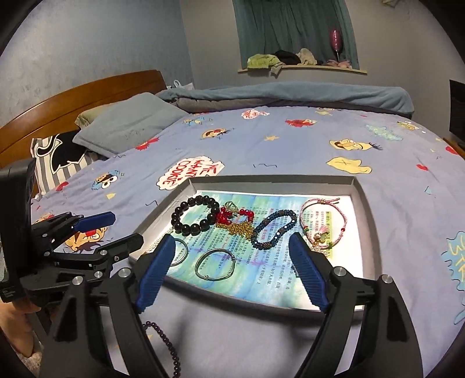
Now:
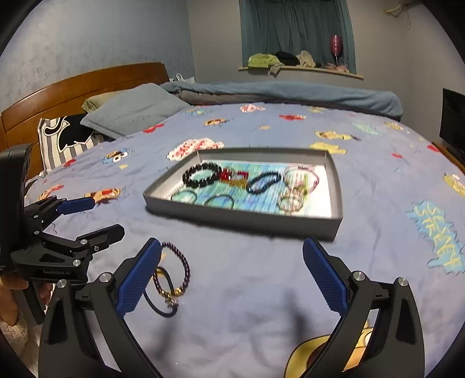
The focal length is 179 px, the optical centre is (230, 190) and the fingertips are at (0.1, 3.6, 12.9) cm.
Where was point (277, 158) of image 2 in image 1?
[291, 188]
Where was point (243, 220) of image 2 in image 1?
[247, 302]
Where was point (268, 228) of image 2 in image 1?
[279, 313]
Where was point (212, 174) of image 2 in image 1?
[208, 214]
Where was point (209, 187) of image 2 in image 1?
[203, 236]
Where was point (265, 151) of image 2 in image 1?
[274, 179]
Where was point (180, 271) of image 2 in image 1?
[169, 361]
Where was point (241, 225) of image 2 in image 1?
[245, 309]
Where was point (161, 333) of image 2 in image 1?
out of view
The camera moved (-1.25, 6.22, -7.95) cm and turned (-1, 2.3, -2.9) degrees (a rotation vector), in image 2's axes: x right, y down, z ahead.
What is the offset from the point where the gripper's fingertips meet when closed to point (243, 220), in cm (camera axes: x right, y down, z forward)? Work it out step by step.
Same point in image 1: (247, 302)
Lens distortion: too large to triangulate
Depth ~ 21.0 cm
Right of the camera ~ 1.7 cm
Down from the camera ~ 3.5 cm
Offset = (right, down, depth) - fingertips = (1.7, 3.5, 21.0) - (0.1, 3.6, 12.9) = (1.6, -0.1, 8.1) cm
Between the fingers? no
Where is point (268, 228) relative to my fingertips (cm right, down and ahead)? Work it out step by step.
Same point in image 1: (279, 313)
Lens distortion: too large to triangulate
Depth ~ 20.2 cm
Right of the camera = (x - centre x) * depth / focal length = (268 - 230) * 20.2 / 179 = 4.3 cm
Down from the camera = (y - centre y) * depth / focal length = (228 - 190) * 20.2 / 179 = 4.3 cm
Offset = (right, down, depth) - fingertips = (4.3, 4.3, 20.2) - (0.1, 3.6, 12.9) = (4.2, 0.7, 7.3) cm
Between the fingers? no
